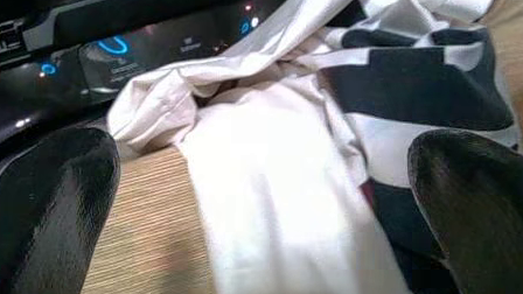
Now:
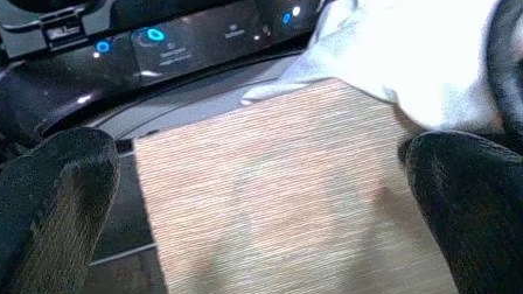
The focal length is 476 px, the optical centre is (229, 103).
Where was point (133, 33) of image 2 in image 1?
[81, 47]
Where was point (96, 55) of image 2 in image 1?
[39, 72]
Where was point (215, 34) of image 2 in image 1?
[169, 48]
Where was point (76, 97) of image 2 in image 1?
[14, 120]
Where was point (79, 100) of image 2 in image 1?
[18, 124]
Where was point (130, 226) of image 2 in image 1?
hidden
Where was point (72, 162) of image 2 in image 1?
on the gripper
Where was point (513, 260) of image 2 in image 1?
on the gripper
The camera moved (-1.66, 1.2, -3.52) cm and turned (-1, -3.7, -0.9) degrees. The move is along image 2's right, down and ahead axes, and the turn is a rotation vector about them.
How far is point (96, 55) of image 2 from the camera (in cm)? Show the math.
Same point in image 1: (39, 72)
Lens distortion: small
Corrected for the turn = (39, 72) rotated by (1, 3.7, 0.9) degrees = (74, 62)
Disparity in x = 74 - 96 = -22 px
Pixels from centre = 74 - 229 = -155 px
Depth = (focal length * move right - pixels from centre * move ahead) / disparity = (476 * (-1.66) - (-155) * (-3.52)) / (-22) = (-790.16 - 545.6) / (-22) = -1335.76 / (-22) = 60.7 cm
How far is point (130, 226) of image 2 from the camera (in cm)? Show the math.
Same point in image 1: hidden, so can't triangulate
Estimated depth ≈ 24.5 cm
